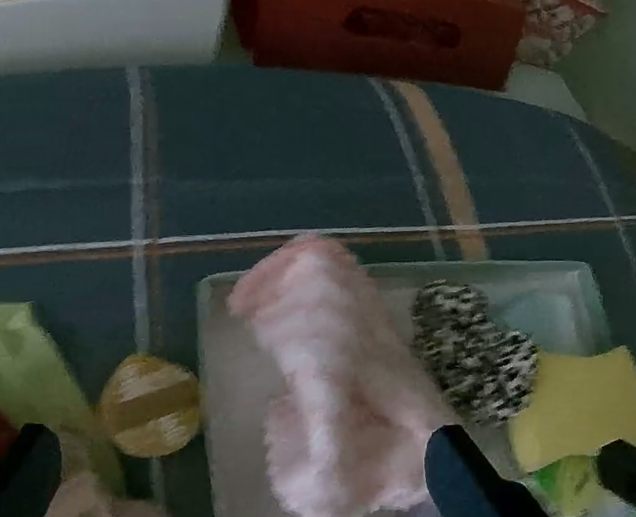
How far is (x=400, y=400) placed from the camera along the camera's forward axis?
0.766 ft

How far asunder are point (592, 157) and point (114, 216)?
1.565 ft

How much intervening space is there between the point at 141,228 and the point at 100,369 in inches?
3.47

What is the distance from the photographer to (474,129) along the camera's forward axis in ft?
1.401

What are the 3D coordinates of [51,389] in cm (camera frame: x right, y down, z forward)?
(-13.3, 6.5, 21.9)

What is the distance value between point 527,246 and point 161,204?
0.917ft

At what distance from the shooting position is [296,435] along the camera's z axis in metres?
0.214

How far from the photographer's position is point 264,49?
45.1cm

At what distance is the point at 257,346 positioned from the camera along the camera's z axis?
27.0cm

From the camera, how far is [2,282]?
0.239 m

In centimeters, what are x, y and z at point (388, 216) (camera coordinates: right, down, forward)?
(4.9, -2.9, 34.7)

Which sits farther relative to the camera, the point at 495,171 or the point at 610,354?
the point at 495,171

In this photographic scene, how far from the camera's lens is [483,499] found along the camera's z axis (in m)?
0.086

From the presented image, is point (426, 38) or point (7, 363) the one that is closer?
point (7, 363)

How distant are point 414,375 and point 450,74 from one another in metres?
0.417

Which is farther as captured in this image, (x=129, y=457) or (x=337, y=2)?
(x=337, y=2)

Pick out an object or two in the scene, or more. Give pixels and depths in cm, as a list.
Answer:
- light green cloth (7, 355): 21.7 cm
- blue plaid cloth (48, 160): 28.2 cm

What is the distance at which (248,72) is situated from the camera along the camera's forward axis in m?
0.372
